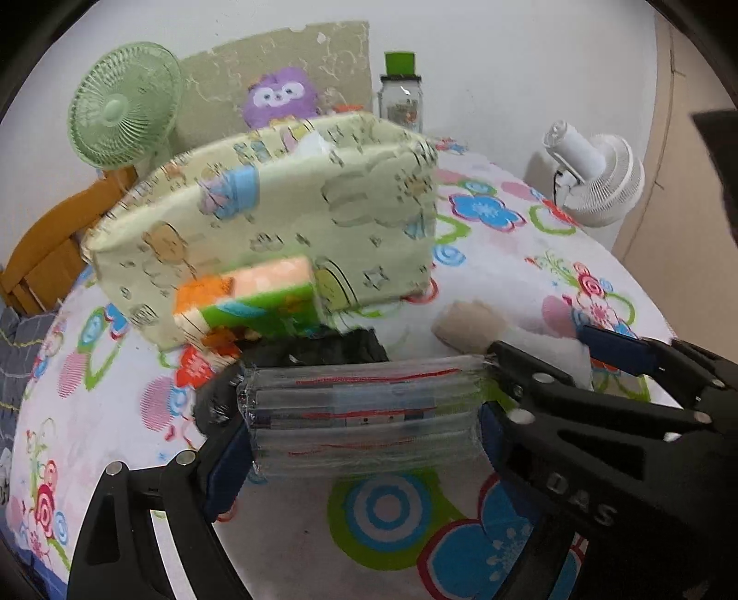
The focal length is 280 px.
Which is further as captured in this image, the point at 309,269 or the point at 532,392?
the point at 309,269

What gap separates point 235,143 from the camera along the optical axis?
191 mm

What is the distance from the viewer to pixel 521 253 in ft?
0.698

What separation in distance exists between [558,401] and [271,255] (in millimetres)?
133

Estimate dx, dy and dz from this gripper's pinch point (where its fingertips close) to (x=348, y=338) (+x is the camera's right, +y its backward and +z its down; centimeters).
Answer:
(-1.1, -0.3, -2.7)

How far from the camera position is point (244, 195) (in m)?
0.102

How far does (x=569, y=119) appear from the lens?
509 mm

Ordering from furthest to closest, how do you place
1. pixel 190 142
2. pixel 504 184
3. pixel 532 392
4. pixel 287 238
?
pixel 190 142 > pixel 504 184 > pixel 287 238 > pixel 532 392

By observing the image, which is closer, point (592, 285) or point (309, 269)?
point (309, 269)

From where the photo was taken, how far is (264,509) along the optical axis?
4.02 inches

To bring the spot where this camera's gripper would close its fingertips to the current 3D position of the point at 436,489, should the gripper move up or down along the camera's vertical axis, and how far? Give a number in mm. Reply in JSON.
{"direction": "down", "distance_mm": 39}

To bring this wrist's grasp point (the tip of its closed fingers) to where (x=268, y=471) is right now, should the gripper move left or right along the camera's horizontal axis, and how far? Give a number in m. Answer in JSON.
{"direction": "left", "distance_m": 0.039}

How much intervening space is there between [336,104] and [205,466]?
632mm

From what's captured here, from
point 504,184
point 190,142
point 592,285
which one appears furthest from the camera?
point 190,142

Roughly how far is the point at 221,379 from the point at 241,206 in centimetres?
7.8

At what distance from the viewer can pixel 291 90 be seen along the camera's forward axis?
0.358 m

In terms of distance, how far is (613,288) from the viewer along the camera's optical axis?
0.183 m

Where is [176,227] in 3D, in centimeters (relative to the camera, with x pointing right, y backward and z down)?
(-8.7, -10.0, -4.3)

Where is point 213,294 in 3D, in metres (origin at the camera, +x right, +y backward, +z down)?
(-0.073, -0.116, -0.013)

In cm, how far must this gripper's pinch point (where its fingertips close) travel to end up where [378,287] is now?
6.4

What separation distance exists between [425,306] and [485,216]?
14.8 cm

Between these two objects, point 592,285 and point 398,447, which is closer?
point 398,447

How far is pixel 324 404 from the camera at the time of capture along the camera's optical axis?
0.096 metres

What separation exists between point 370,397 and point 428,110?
0.652 m

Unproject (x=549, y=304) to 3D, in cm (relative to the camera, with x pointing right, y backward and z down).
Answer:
(12.7, -17.4, -1.3)

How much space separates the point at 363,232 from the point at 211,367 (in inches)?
4.61

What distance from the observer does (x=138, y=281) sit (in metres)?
0.113
